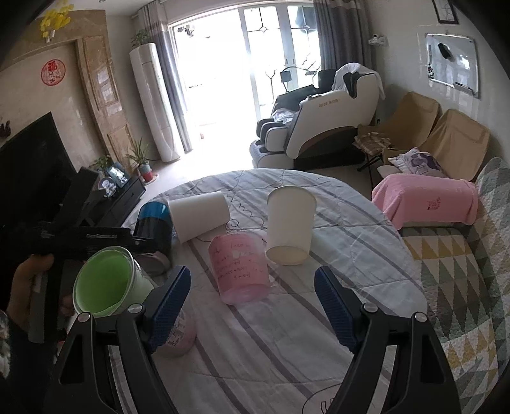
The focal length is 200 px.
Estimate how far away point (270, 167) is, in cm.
177.6
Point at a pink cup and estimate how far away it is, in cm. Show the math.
Position in the image: (238, 256)
Endpoints: (213, 272), (266, 262)
Size in the image = sqrt((266 - 213)**2 + (272 - 262)**2) = 54 px
True size ~ 6.0 cm
Distance = focal length * true size / size in the image = 200 * 6.0 / 54 = 22.2 cm
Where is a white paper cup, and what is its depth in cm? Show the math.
Position in the image: (291, 204)
Endpoints: (290, 265), (292, 186)
Size in the image = sqrt((292 - 290)**2 + (265 - 186)**2) = 79 px
True size ~ 10.5 cm
Distance = focal length * true size / size in the image = 200 * 10.5 / 79 = 26.6 cm
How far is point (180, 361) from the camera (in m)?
0.170
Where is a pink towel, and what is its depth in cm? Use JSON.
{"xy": [406, 197], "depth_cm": 56.2}
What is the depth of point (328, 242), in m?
0.269
